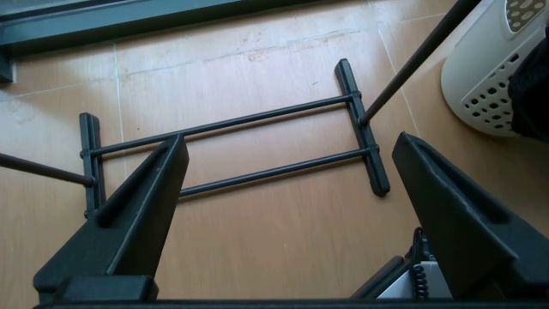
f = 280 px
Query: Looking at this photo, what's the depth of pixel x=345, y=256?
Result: roughly 68 centimeters
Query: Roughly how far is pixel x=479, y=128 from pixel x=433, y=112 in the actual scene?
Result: roughly 12 centimeters
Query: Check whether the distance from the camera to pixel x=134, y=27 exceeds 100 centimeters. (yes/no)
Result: no
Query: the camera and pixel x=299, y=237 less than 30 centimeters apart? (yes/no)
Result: no
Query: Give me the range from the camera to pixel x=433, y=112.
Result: roughly 78 centimeters
